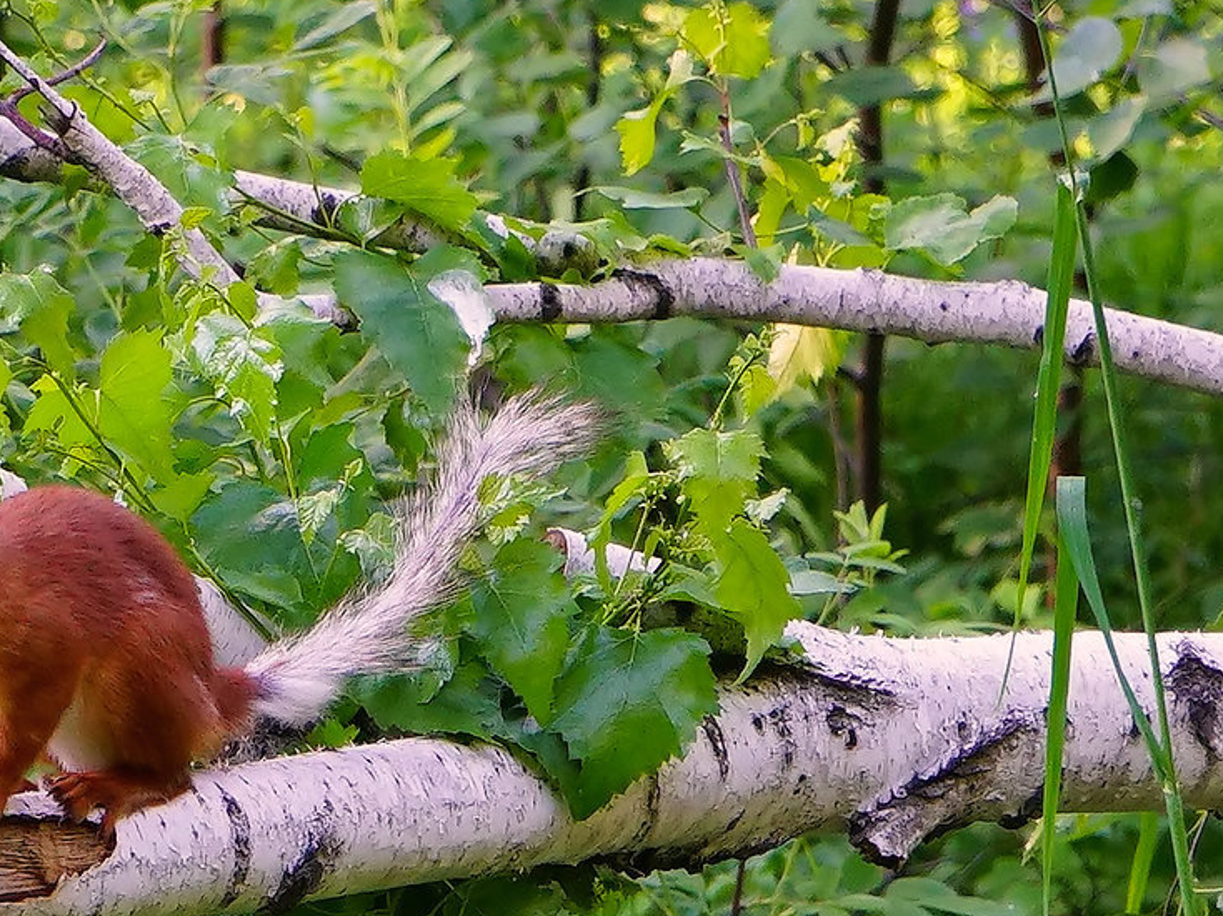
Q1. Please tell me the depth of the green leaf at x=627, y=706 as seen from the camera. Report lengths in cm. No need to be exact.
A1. around 91 cm

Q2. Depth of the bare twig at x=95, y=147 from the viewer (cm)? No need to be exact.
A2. around 106 cm

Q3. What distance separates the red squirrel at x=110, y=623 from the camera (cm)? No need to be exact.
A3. around 95 cm

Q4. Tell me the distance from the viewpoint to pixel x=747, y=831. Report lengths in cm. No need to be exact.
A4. around 99 cm

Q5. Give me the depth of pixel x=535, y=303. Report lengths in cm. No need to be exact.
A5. around 106 cm

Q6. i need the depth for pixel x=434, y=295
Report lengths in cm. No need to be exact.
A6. around 97 cm

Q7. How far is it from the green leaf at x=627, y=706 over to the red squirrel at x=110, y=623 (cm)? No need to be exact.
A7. around 16 cm

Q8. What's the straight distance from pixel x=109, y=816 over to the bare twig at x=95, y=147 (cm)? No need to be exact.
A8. around 26 cm

